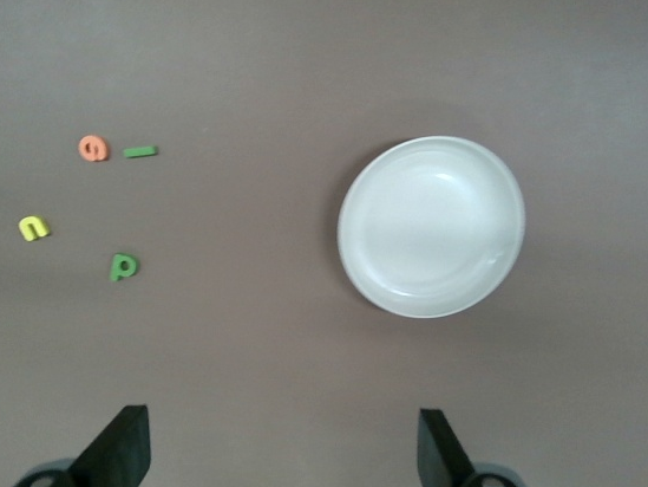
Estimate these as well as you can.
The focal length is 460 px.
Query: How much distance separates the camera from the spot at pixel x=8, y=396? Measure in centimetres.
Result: Somewhere near 53.4 cm.
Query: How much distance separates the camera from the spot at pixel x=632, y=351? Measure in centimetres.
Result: Somewhere near 56.5 cm.
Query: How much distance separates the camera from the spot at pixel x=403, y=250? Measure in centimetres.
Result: Somewhere near 50.9 cm.
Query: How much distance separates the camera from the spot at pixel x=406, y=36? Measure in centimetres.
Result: Somewhere near 46.1 cm.
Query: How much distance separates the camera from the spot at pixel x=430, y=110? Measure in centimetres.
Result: Somewhere near 48.0 cm.
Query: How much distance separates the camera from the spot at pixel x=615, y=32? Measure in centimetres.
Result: Somewhere near 47.2 cm.
